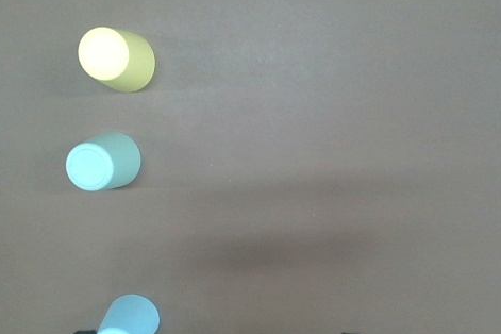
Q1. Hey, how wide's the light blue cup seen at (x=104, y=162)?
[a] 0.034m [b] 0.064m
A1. [b]

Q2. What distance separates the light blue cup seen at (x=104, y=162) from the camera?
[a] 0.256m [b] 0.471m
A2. [b]

